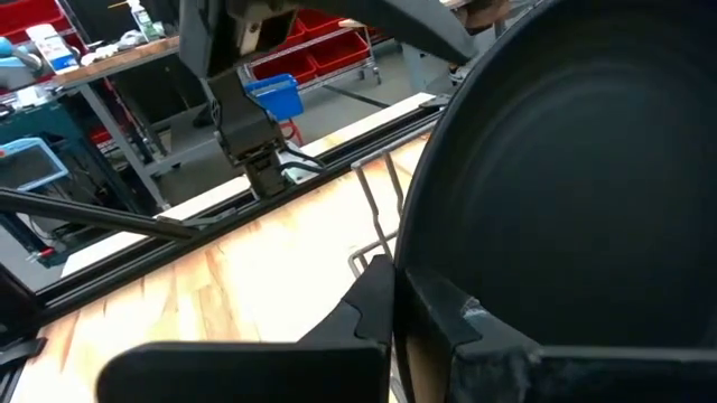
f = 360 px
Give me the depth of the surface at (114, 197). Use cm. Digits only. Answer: 222.1
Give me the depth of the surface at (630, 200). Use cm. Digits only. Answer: 14.0
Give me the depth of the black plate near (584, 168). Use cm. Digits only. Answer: 13.4
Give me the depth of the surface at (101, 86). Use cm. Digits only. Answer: 208.2
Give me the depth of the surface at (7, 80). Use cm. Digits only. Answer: 184.2
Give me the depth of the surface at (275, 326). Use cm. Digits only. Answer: 36.9
